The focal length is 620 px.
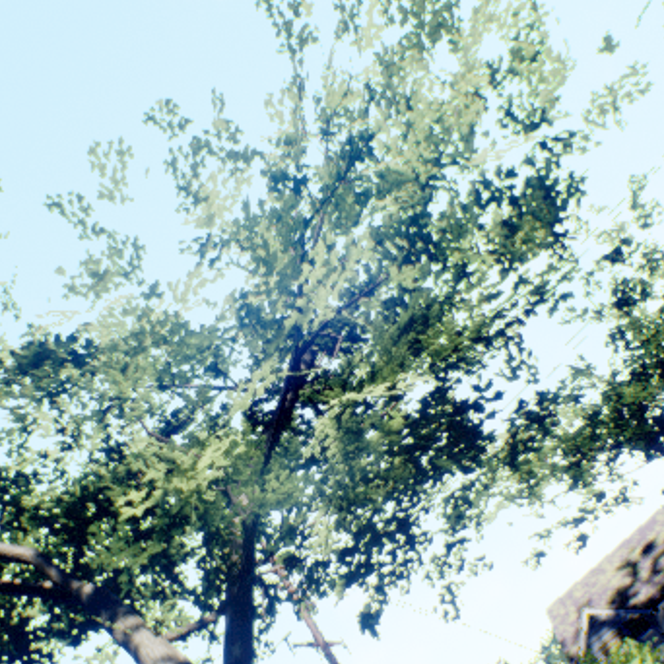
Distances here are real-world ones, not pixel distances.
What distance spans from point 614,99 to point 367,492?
5.45 m

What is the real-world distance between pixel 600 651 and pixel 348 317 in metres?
35.0

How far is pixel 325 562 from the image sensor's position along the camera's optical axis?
10.7 metres

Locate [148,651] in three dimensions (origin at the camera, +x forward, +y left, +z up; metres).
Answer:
(6.15, 1.96, -3.41)

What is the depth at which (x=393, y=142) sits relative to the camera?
19.0ft

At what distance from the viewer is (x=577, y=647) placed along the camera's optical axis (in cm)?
3372

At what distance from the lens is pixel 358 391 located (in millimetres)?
7357

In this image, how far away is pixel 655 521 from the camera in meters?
39.6

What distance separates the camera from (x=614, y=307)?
25.8 meters

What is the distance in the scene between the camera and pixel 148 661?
6079 mm

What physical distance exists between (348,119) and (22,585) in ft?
25.8

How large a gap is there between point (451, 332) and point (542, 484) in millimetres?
30429

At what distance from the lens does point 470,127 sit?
837 centimetres

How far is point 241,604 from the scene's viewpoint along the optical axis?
5913 mm

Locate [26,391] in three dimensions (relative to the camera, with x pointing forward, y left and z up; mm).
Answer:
(7855, 4001, -794)

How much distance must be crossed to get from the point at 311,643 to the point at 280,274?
1218cm

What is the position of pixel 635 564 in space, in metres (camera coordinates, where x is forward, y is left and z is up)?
(37.76, -18.59, -14.41)
